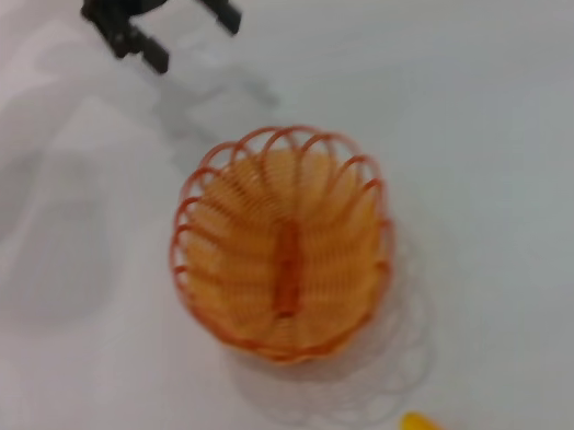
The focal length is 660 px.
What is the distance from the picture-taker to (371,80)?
0.58 meters

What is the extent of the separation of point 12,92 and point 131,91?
114mm

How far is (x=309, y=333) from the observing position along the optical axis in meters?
0.36

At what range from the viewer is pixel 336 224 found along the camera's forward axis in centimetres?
42.4

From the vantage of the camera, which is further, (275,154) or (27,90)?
(27,90)

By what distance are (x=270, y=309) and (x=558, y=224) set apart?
19.2 centimetres

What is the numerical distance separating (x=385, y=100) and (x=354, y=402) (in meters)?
0.29

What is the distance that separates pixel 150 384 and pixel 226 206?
0.12 meters

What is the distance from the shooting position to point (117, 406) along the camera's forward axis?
1.167 feet

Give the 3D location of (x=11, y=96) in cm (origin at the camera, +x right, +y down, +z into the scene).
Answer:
(-25.0, -10.8, 61.4)

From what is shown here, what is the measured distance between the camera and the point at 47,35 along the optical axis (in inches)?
27.56

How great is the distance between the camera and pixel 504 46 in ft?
1.98

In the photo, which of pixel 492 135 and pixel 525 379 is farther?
pixel 492 135

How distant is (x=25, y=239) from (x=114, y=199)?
0.07 m

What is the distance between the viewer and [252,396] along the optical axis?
34.9 centimetres

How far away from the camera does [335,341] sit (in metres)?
0.33

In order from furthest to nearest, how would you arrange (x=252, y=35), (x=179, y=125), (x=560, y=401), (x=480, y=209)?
(x=252, y=35) → (x=179, y=125) → (x=480, y=209) → (x=560, y=401)

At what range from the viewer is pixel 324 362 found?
14.14 inches

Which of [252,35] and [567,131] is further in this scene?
[252,35]

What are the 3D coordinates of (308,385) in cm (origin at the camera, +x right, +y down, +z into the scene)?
(1.1, 9.0, 35.0)

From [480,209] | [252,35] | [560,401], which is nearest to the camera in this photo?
[560,401]

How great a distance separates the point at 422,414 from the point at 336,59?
1.224 ft

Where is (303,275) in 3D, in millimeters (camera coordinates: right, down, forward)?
(10, 37, 401)
